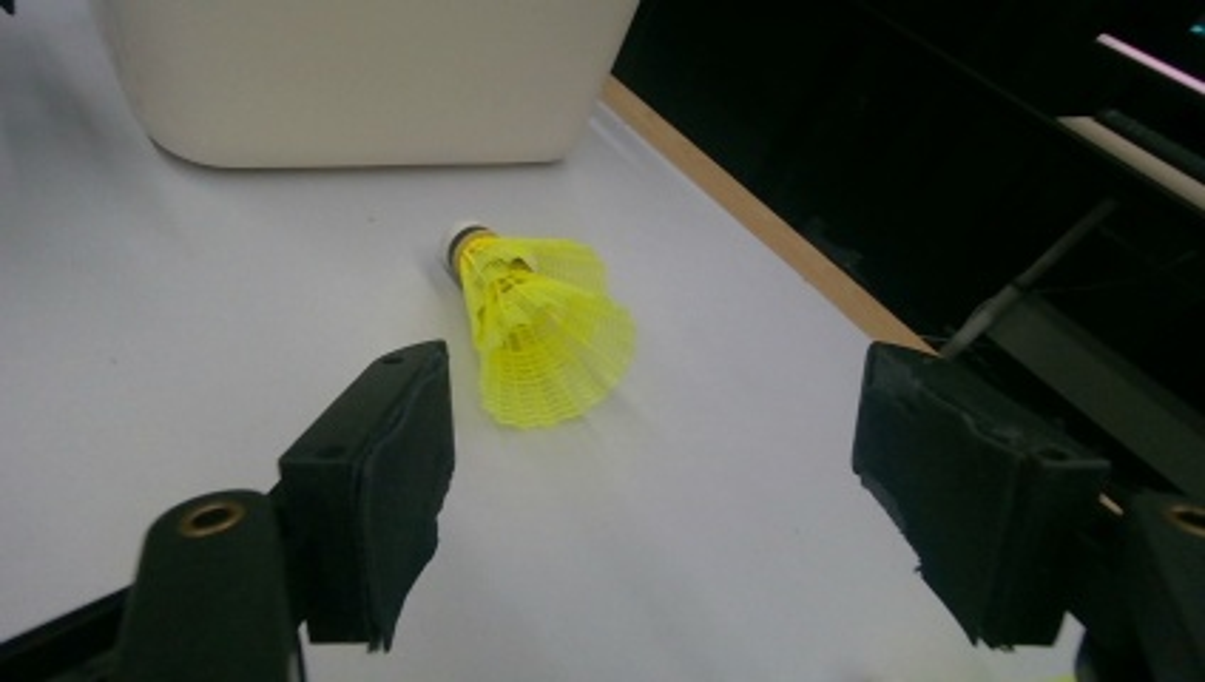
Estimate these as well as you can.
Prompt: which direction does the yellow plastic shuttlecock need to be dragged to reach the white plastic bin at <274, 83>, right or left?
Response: left

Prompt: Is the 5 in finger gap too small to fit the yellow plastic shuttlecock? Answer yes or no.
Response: No

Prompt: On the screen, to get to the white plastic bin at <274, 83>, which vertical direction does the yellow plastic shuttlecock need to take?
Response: up

